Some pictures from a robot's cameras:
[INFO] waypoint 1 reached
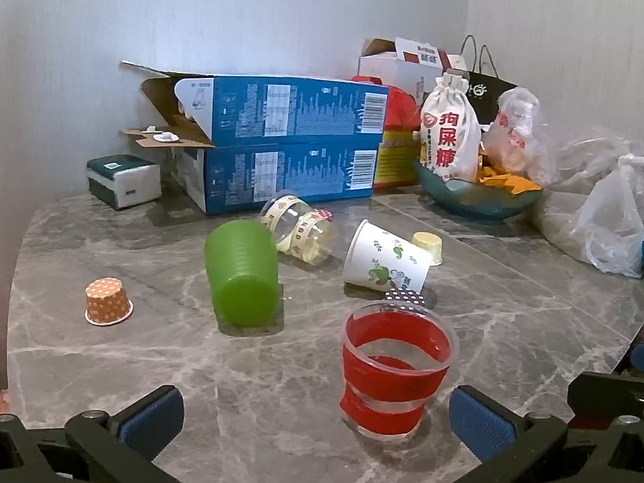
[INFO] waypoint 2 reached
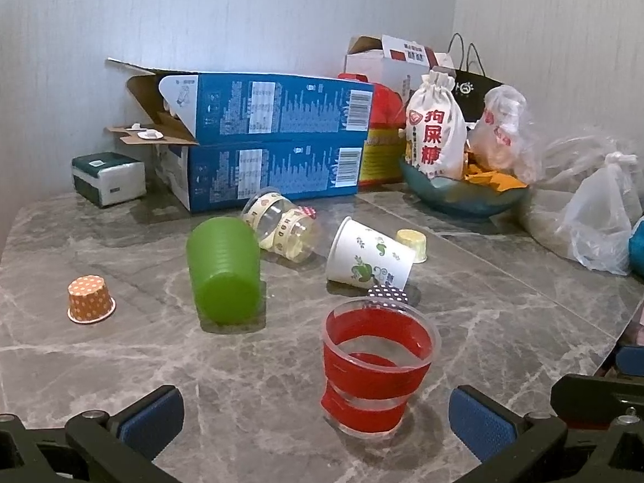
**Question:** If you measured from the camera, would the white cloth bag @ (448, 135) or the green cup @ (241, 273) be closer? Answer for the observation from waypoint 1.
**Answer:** The green cup.

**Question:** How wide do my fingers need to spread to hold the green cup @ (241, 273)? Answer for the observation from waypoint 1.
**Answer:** Approx. 6.1 cm.

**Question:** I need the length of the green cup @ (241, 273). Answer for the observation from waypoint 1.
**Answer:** Approx. 10.6 cm.

